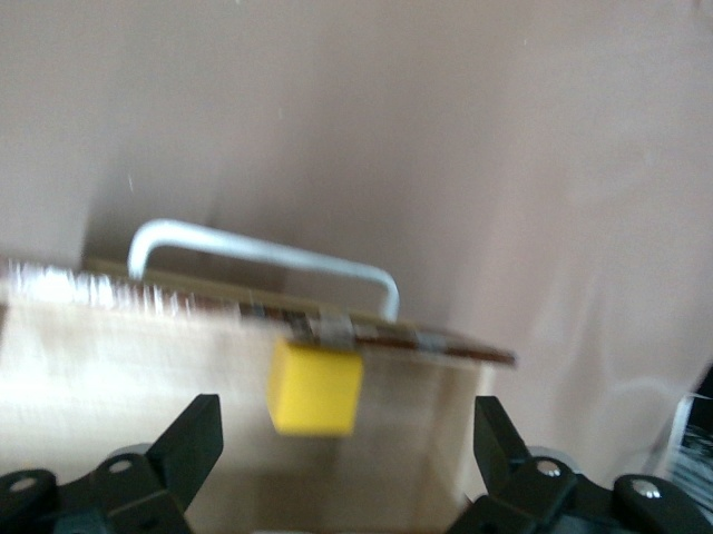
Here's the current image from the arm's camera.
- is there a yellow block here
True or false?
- True
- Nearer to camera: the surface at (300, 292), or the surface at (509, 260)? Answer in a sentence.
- It looks like the surface at (300, 292) is nearer.
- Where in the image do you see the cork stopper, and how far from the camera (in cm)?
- I can't spot any cork stopper.
